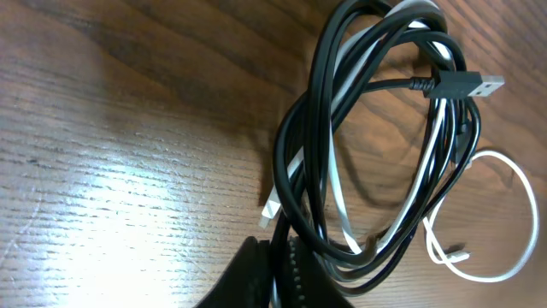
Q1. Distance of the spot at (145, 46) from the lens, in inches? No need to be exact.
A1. 4 in from the camera.

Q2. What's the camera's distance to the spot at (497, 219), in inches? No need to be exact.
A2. The depth is 10 in.

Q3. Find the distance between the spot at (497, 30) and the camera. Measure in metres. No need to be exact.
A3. Close to 0.16 m.

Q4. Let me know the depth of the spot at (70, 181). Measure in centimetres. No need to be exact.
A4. The spot at (70, 181) sits about 10 cm away.

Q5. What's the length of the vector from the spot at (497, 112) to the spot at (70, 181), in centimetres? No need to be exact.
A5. Looks like 25 cm.

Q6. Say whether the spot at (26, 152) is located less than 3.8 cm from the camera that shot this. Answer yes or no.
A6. no

